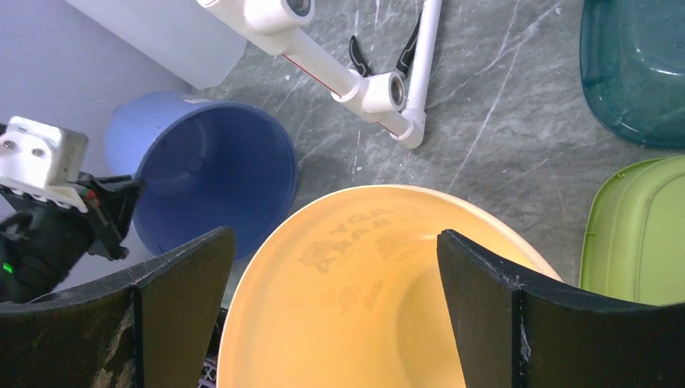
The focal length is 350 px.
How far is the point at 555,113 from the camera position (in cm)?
39.2

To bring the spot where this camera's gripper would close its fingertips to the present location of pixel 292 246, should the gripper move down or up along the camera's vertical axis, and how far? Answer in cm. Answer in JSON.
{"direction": "down", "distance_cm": 2.3}

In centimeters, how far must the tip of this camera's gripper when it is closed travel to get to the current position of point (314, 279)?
16.6

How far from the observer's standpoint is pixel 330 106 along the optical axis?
0.581 metres

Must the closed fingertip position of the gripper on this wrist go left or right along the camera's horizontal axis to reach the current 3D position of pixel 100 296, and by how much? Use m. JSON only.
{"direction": "left", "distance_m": 0.048}

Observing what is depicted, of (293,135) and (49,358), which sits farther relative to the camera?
(293,135)

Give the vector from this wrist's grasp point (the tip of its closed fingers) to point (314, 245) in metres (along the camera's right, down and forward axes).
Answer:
(-0.021, 0.023, 0.130)

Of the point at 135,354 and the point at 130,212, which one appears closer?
the point at 135,354

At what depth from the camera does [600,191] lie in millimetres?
352

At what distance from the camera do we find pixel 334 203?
0.790 ft

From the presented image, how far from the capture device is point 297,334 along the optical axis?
0.301 m

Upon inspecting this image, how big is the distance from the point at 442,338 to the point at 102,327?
0.397m

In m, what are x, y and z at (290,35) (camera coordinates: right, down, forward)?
(-0.042, -0.111, 0.248)

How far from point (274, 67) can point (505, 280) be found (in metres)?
0.680

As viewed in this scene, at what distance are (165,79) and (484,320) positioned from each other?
888 mm

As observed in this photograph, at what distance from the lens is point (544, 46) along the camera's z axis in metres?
0.414

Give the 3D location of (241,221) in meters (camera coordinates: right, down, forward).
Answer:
(-0.177, 0.049, 0.582)

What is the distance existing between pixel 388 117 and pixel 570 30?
239 mm

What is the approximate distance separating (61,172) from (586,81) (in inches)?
19.37

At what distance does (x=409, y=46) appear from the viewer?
1.670ft

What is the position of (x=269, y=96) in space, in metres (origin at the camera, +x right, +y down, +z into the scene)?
(-0.153, -0.185, 0.675)

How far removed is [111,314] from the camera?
0.073 meters

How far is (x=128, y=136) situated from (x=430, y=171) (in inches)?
15.26

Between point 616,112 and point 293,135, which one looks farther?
point 293,135

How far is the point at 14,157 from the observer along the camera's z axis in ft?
0.788

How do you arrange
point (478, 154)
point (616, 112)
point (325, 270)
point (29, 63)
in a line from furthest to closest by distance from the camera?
point (29, 63) → point (478, 154) → point (616, 112) → point (325, 270)

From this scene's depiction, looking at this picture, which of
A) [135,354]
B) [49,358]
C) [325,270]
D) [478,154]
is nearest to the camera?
[49,358]
